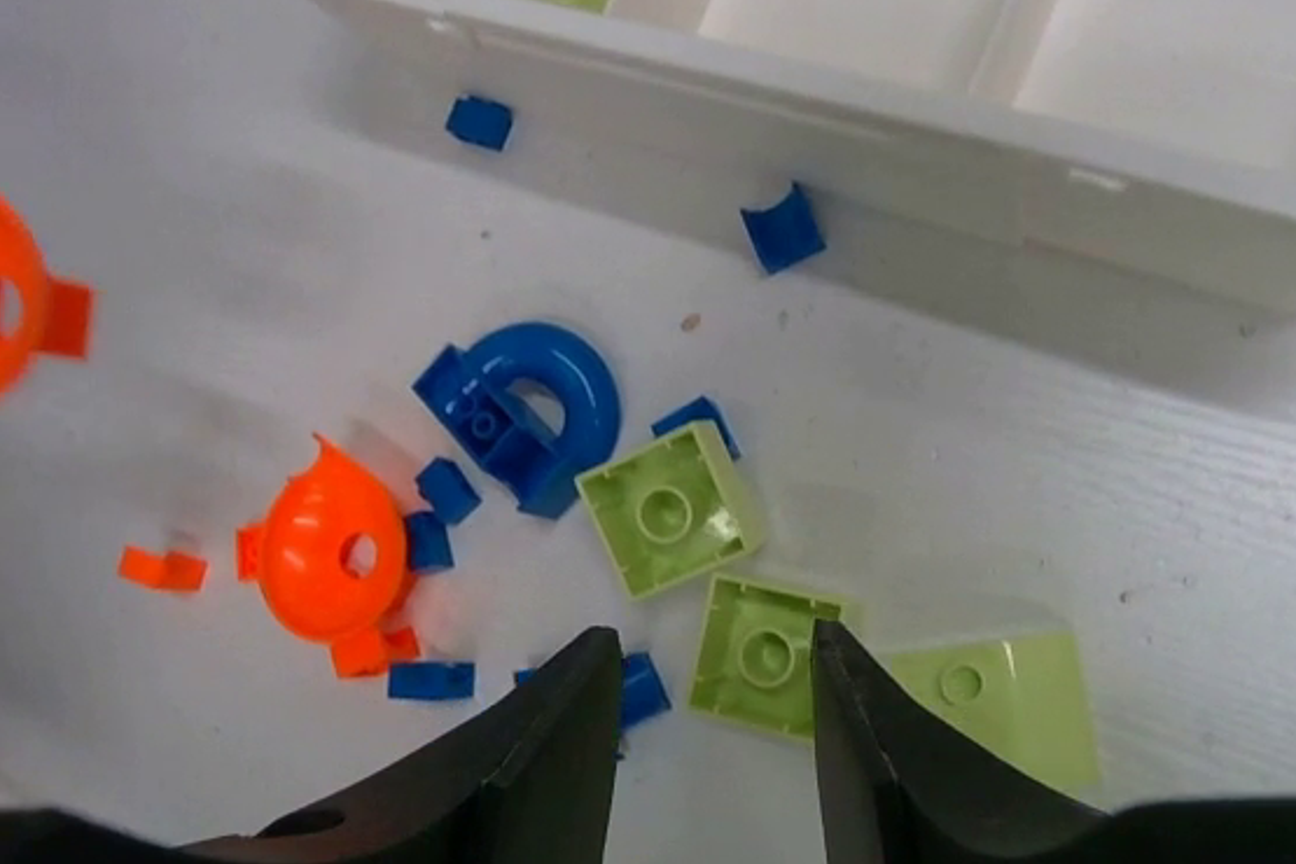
To grasp the lime green square lego @ (673, 507), the gripper must open about 3 centimeters.
Of the two, the orange round lego @ (330, 566) and the lime green square lego @ (673, 507), the farther is the orange round lego.
